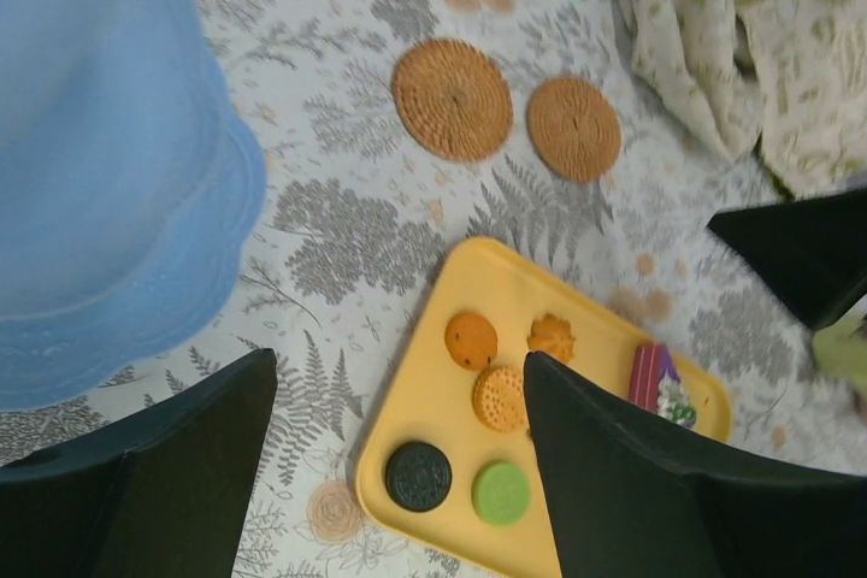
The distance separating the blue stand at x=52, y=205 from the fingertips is 172 millimeters.
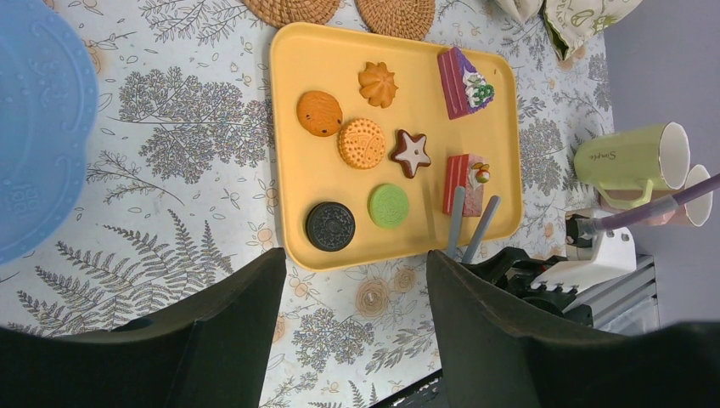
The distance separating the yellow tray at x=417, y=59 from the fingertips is 306 millimeters.
